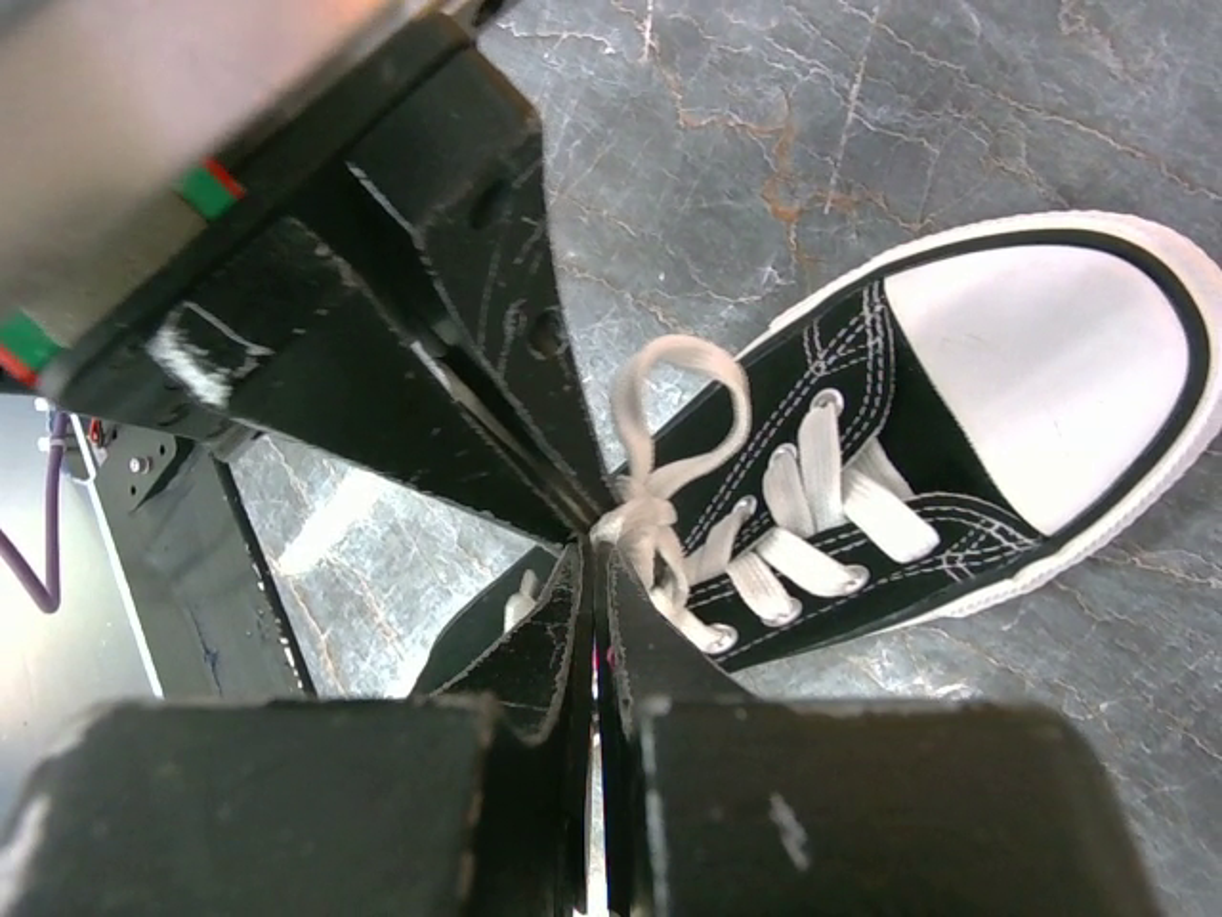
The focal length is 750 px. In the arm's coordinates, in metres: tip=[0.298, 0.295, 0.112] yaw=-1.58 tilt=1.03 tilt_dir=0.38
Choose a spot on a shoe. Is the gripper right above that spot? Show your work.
Shoe: pixel (951, 421)
Going straight down, the gripper lands at: (688, 551)
Error right in the picture ≈ 0.060 m
Error up in the picture ≈ 0.030 m
Picture right, in the arm's axes = (cos(yaw), sin(yaw)) = (cos(-1.58), sin(-1.58)) = (-0.009, -1.000)
Picture up, in the arm's axes = (-sin(yaw), cos(yaw)) = (1.000, -0.009)
Move = error right × picture right + error up × picture up = 0.060 × (-0.009, -1.000) + 0.030 × (1.000, -0.009) = (0.029, -0.060) m
New position = tip + move = (0.298, 0.295) + (0.029, -0.060) = (0.327, 0.235) m
Distance to move = √(0.029² + (-0.060)²) = 0.067 m
Lined up (within 0.02 m)? 0.067 ≥ 0.02, so no
